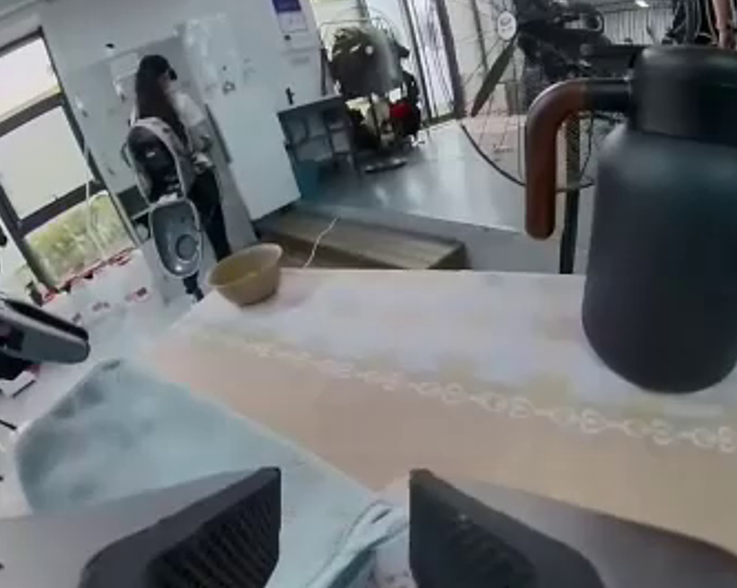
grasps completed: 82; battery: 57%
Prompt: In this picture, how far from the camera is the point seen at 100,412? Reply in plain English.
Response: Its depth is about 0.25 m.

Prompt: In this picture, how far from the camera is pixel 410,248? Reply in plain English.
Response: Close to 1.75 m.

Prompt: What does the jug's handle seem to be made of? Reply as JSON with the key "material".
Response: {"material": "wood"}

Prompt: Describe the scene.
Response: A gripper's two dark jaws point toward a table with a patterned cover, a light blue cloth, a bowl and a large dark jug. Behind it, a person with long dark hair and a dark cap stands near a white board. Windows are on the left, and a bicycle wheel is visible in the background.

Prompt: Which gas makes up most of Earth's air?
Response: Nitrogen

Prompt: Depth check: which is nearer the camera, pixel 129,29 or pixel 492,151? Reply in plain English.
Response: Should be pixel 129,29.

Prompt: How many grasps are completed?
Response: 82 grasps

